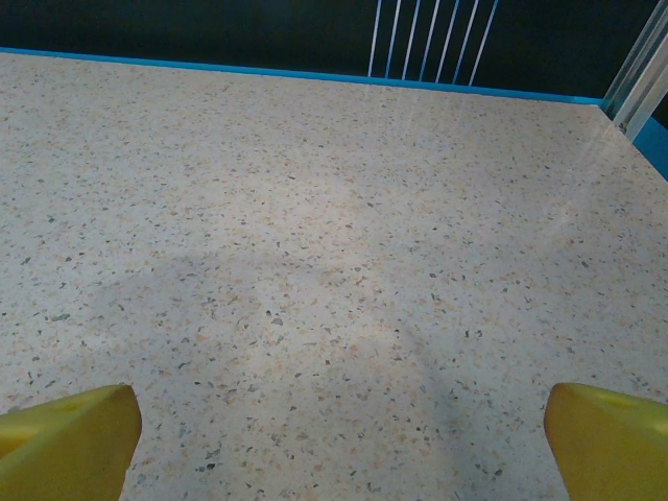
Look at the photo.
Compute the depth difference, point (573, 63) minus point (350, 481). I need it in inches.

10.9 inches

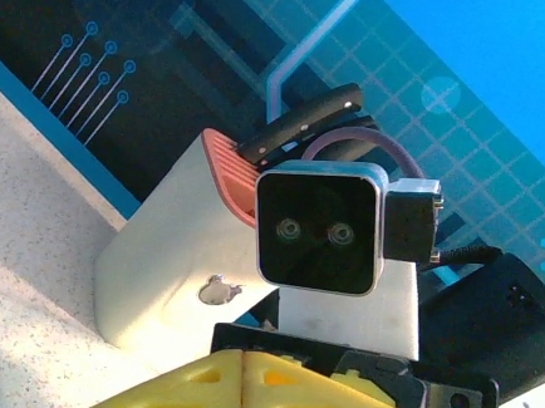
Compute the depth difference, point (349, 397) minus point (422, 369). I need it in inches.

-3.8 inches

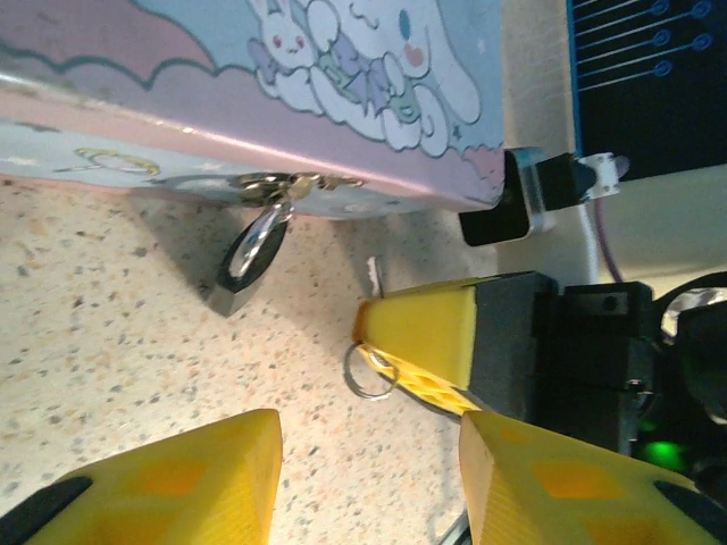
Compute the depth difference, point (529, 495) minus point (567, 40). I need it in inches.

-19.0 inches

